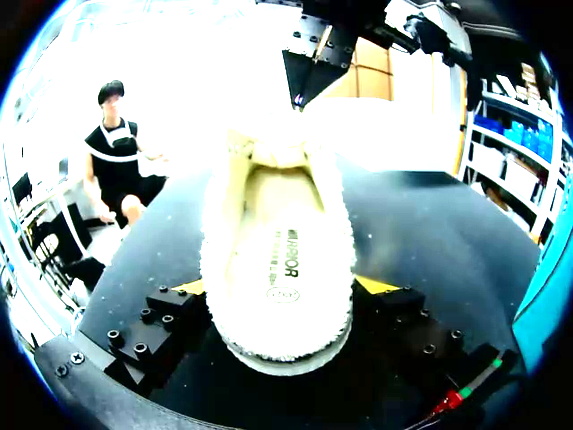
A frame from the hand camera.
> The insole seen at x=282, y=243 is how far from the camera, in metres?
0.125 m
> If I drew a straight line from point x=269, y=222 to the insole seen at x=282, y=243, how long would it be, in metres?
0.023 m
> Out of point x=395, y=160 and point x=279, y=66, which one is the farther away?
Point x=279, y=66
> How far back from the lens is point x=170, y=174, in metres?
1.409 m
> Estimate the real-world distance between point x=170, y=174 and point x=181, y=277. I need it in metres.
1.631 m
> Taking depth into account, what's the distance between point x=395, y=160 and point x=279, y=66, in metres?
1.313 m
